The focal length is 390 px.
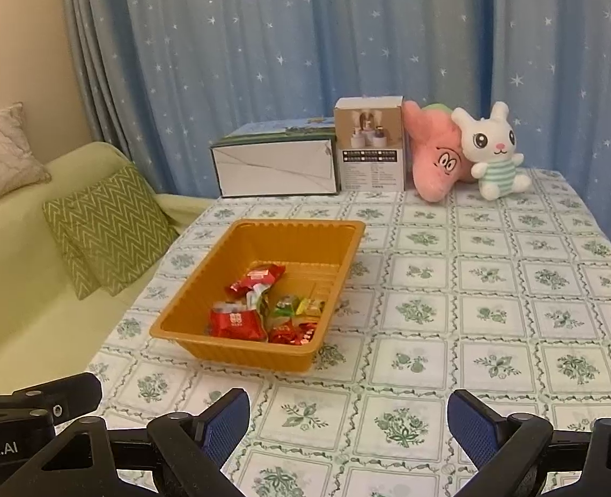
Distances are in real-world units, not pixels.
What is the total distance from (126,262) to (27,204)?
0.451 metres

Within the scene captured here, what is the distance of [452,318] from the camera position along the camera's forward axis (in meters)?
0.483

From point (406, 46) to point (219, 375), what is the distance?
89.5 cm

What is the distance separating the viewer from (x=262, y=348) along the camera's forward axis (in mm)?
402

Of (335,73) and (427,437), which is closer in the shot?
(427,437)

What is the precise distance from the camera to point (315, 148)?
80.4cm

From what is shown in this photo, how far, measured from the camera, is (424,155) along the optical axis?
77.7cm

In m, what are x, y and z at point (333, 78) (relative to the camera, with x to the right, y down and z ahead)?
(0.071, -0.507, 1.116)

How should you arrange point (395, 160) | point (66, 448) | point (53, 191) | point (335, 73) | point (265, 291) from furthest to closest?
point (53, 191) → point (335, 73) → point (395, 160) → point (265, 291) → point (66, 448)

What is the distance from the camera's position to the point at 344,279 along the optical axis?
1.576 ft

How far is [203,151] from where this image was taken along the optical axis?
58.26 inches

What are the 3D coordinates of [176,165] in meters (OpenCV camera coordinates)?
(-0.530, -0.347, 1.568)

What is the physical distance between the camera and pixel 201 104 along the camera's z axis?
1.371 meters

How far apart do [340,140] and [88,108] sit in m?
1.388

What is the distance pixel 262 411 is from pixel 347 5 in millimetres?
1003

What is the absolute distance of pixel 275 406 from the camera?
41.2 centimetres

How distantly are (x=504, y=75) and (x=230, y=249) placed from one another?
0.720 metres

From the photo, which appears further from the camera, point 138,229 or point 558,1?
point 138,229

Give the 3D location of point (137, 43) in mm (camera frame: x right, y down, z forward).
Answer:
(-660, -806, 1313)

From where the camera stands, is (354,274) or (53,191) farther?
(53,191)

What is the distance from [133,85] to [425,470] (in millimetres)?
1650

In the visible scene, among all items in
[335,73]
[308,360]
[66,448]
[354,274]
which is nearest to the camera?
[66,448]

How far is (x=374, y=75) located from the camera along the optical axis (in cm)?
100.8
